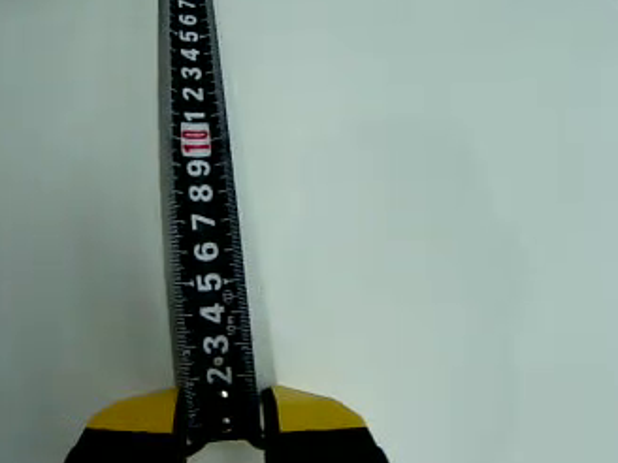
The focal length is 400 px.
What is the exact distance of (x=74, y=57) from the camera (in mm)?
144

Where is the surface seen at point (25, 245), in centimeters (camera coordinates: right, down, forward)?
(-10.7, 0.7, 12.5)

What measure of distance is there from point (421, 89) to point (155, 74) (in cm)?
11.7

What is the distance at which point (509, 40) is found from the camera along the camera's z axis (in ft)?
0.620

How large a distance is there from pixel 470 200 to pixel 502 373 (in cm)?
7.4

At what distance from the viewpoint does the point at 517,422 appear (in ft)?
0.474

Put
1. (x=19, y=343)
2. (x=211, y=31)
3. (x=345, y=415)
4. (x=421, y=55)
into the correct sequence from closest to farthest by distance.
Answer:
1. (x=345, y=415)
2. (x=19, y=343)
3. (x=211, y=31)
4. (x=421, y=55)

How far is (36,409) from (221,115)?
13.2 cm

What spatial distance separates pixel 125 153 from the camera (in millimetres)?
139

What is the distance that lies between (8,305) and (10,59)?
11.9 cm

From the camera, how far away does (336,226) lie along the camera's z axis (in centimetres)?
14.7

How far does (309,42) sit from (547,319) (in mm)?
164

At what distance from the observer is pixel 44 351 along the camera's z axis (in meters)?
0.118

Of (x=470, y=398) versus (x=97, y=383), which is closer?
(x=97, y=383)

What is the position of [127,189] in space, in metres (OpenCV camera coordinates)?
(-0.067, -0.015, 0.137)

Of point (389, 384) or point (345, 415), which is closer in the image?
point (345, 415)

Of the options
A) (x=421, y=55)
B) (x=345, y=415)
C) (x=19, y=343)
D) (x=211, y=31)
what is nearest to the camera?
(x=345, y=415)

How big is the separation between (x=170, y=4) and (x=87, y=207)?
91 millimetres

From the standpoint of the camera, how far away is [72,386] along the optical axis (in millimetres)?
118

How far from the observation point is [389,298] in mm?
145

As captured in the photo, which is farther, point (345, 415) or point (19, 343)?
point (19, 343)

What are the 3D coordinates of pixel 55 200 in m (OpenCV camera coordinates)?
(-0.096, -0.011, 0.130)

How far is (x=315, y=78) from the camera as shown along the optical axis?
0.160 meters
